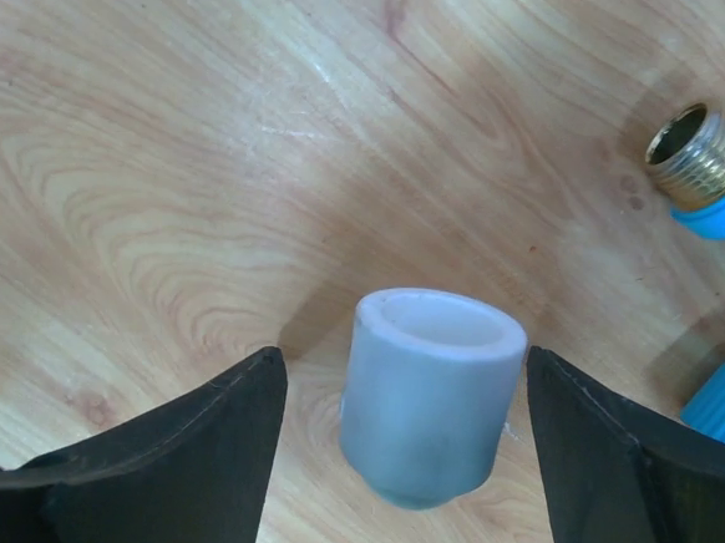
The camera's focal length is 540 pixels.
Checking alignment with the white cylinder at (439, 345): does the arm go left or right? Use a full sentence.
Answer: To reach the white cylinder, the hand has to go right.
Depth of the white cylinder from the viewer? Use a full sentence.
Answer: The white cylinder is at a depth of 4 inches.
